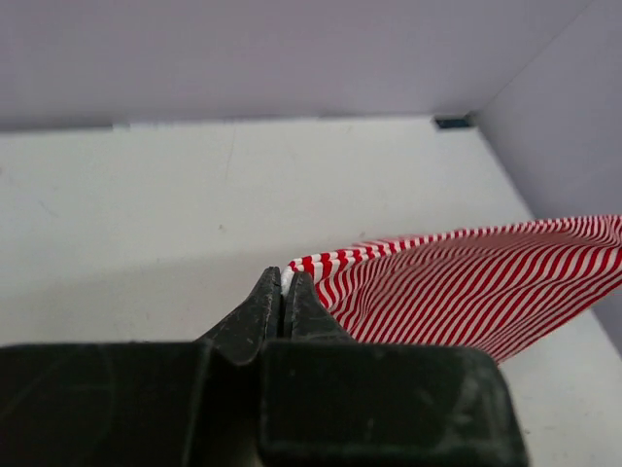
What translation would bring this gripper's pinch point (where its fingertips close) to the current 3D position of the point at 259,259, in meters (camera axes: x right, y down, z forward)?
(-0.050, 0.011, 0.328)

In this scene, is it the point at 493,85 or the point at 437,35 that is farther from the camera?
the point at 493,85

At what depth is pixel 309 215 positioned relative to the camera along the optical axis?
53.3 centimetres

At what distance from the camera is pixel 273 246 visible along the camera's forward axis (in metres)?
0.491

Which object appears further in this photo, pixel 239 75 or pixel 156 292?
pixel 239 75

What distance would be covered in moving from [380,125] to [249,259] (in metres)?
0.362

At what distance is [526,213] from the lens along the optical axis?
705 millimetres

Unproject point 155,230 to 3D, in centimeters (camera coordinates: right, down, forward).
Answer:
(-17.5, -0.8, 44.8)

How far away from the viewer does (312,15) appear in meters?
0.471

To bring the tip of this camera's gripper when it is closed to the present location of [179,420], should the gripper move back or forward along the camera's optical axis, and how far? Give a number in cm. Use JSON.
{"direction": "back", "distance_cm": 11.5}

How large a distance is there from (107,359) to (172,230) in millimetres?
444

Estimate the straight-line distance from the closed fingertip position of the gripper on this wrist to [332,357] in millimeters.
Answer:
116

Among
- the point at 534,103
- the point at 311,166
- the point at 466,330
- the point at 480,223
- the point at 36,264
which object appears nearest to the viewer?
the point at 466,330

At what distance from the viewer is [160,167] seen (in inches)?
19.11

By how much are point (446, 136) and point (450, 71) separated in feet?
0.378

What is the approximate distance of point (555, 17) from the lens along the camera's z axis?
2.070 ft

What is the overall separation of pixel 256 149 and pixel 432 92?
0.380 metres

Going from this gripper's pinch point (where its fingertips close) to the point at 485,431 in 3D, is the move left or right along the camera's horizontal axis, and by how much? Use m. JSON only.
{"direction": "right", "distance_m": 0.020}

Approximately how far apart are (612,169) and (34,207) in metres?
0.855

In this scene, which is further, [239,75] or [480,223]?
[480,223]

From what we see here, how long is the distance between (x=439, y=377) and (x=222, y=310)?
420mm

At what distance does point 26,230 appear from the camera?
1.311ft

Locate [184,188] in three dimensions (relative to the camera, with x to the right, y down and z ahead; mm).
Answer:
(-152, -62, 484)

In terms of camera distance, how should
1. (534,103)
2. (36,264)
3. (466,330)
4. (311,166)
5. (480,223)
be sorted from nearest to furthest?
(466,330)
(36,264)
(311,166)
(480,223)
(534,103)

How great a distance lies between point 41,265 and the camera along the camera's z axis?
39.0 cm

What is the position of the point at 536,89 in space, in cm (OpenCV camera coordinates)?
(44.9, -28.3, 72.6)

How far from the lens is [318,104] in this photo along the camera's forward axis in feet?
2.080
